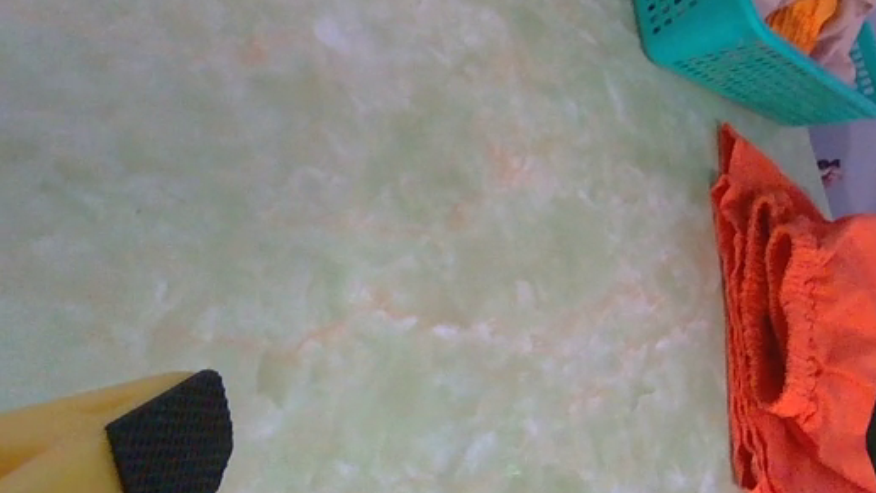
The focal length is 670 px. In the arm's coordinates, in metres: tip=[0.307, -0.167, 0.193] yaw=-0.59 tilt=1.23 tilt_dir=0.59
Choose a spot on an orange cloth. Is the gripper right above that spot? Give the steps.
Orange cloth: pixel (812, 353)
Going straight down, the gripper lands at: (125, 461)
Error right in the image ≈ 0.411 m
Error up in the image ≈ 0.109 m
Image right, in the arm's axes = (cos(yaw), sin(yaw)) = (cos(-0.59), sin(-0.59)) = (0.831, -0.556)
Image up, in the arm's axes = (-sin(yaw), cos(yaw)) = (0.556, 0.831)
Move = error right · image right + error up · image up = 0.411 · (0.831, -0.556) + 0.109 · (0.556, 0.831) = (0.402, -0.138) m
New position = tip + move = (0.307, -0.167) + (0.402, -0.138) = (0.709, -0.305) m
Length of the move = √(0.402² + (-0.138)²) = 0.425 m
Lined up (within 0.02 m)? 0.425 ≥ 0.02, so no
